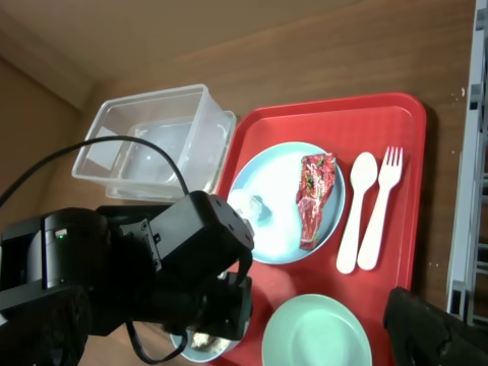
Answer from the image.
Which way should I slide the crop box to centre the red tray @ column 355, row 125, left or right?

Right

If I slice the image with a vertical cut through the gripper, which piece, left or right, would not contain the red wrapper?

Left

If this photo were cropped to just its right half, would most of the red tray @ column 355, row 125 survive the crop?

Yes

